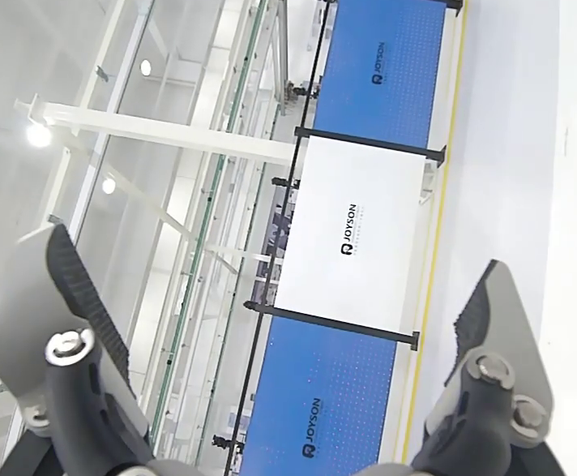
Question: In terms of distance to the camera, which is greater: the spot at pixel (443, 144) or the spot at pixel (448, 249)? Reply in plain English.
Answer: I'd go with the spot at pixel (443, 144).

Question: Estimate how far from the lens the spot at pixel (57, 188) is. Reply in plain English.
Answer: 13.3 ft, roughly.

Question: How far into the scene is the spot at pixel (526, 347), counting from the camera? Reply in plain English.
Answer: The spot at pixel (526, 347) sits about 0.3 ft away.

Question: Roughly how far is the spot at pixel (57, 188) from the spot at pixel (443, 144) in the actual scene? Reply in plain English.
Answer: approx 12.6 ft

